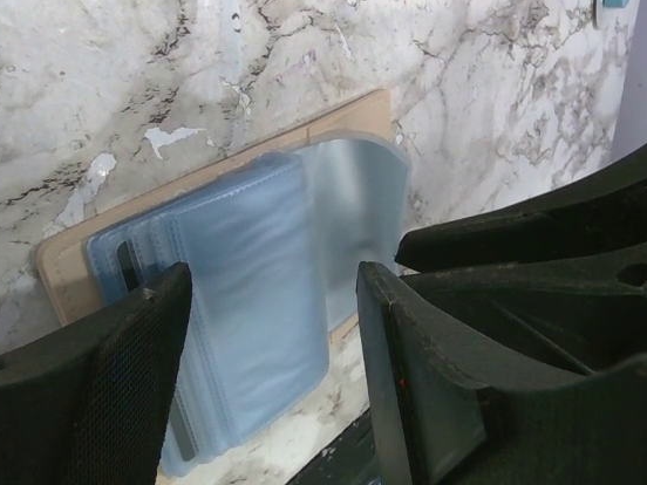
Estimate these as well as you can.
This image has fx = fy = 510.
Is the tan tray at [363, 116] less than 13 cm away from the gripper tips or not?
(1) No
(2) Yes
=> (2)
